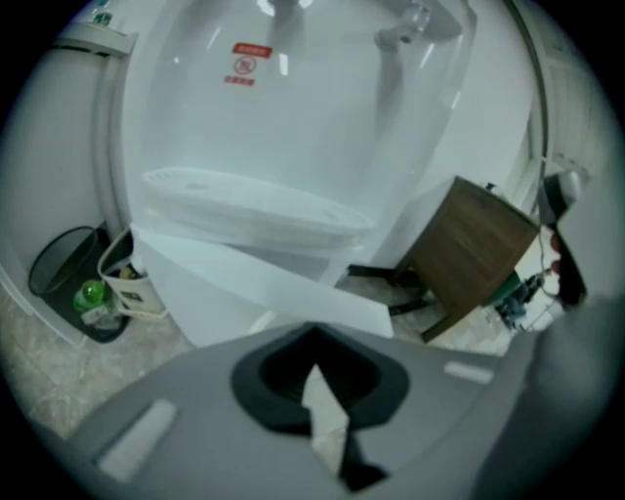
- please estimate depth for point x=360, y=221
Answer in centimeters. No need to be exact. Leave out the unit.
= 15
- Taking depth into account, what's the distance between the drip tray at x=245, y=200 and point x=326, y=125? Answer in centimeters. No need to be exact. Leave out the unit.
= 10
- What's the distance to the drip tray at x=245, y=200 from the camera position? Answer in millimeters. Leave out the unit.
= 100
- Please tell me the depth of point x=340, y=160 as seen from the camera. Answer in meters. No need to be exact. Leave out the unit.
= 0.13
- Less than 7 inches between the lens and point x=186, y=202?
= yep
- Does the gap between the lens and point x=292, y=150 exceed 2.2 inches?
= yep
